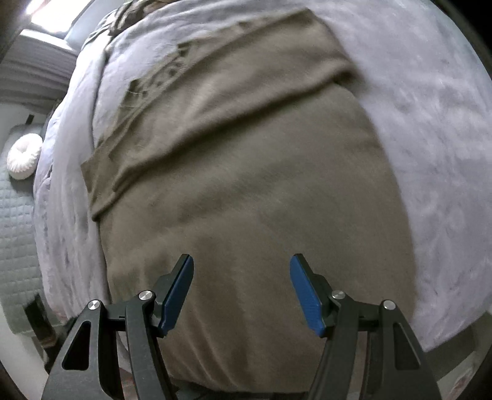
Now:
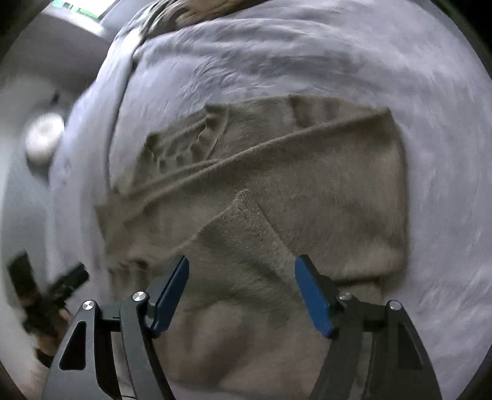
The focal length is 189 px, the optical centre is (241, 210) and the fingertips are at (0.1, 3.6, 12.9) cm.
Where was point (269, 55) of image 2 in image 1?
[221, 7]
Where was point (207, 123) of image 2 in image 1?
[179, 54]
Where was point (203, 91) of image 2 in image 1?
[173, 42]
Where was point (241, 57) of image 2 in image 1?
[201, 14]
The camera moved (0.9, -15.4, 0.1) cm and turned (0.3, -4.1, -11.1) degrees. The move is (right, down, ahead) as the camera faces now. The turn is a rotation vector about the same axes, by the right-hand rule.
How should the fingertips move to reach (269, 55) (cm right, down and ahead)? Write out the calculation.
Same point in image 1: (221, 7)
Lens distortion: too large to triangulate
Depth: about 18.4 cm
Right of the camera: about 3.7 cm
Down from the camera: about -20.4 cm
Offset = (right, down, depth) - fingertips = (3.7, -20.4, 18.4) - (0.1, 3.6, 12.9) = (3.6, -24.0, 5.5) cm
Would the fingertips close on that exact spot? no
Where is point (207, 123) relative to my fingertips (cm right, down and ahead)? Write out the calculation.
Same point in image 1: (179, 54)
Lens distortion: too large to triangulate
Depth: about 22.1 cm
Right of the camera: about -4.3 cm
Down from the camera: about -11.1 cm
Offset = (right, down, depth) - fingertips = (-4.3, -11.1, 22.1) - (0.1, 3.6, 12.9) = (-4.4, -14.7, 9.2) cm
Would the fingertips close on that exact spot? no
